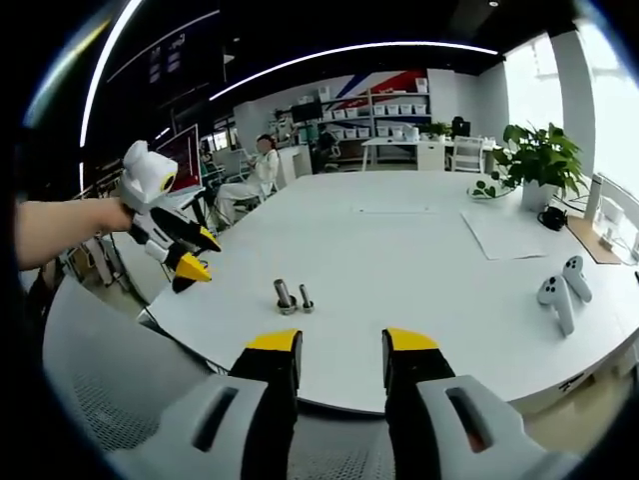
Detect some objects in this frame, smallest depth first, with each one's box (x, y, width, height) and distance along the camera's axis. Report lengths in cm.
- white paper sheet: [461, 211, 86, 49]; 45.8 cm
- white chair: [450, 136, 34, 37]; 239.7 cm
- green potted plant: [419, 122, 33, 18]; 277.3 cm
- black monitor: [291, 101, 32, 22]; 366.8 cm
- white storage bin: [376, 126, 13, 11]; 472.8 cm
- white storage bin: [319, 86, 11, 16]; 475.0 cm

